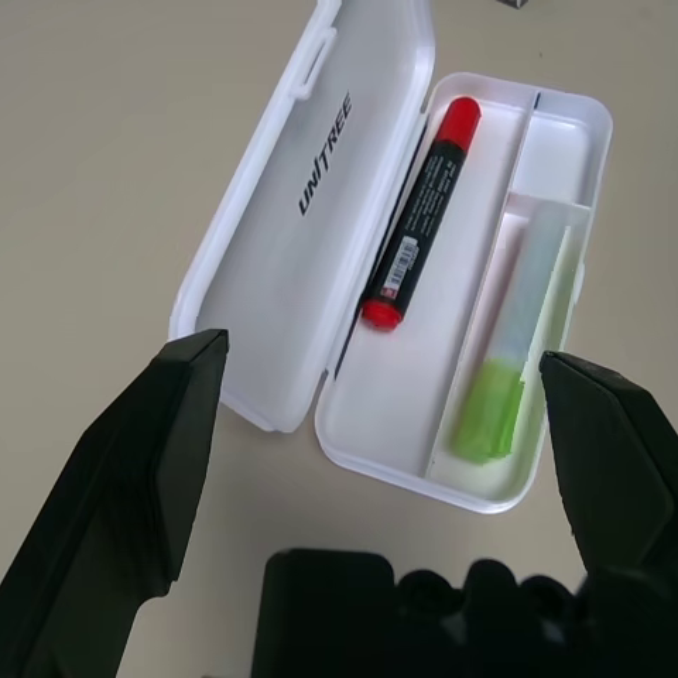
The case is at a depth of 0.190 m.
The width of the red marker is 0.017 m.
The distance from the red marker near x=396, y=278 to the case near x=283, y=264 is 0.059 m.
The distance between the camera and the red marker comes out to 0.231 m.
